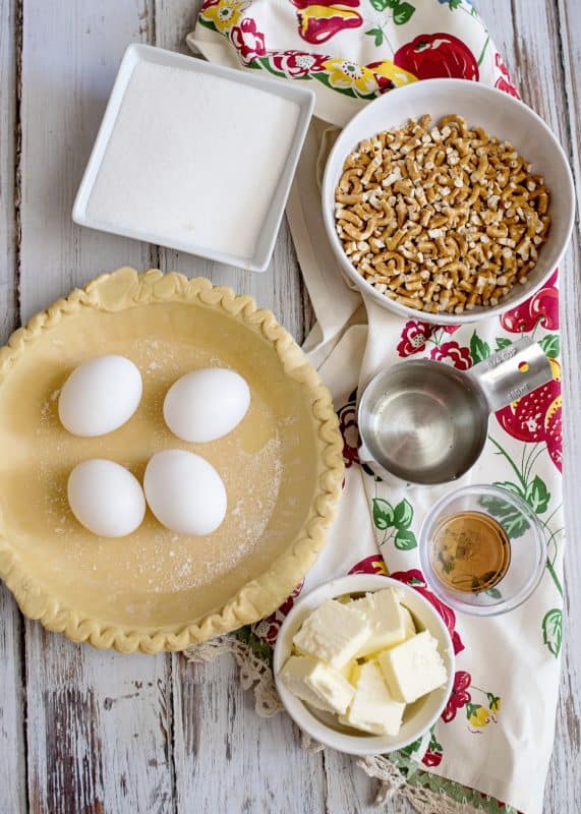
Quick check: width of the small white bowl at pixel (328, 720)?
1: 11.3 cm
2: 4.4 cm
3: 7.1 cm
1
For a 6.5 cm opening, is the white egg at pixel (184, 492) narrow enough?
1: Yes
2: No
1
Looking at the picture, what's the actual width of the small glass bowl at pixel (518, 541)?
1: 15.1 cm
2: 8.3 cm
2
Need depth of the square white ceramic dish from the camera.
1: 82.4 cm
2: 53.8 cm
1
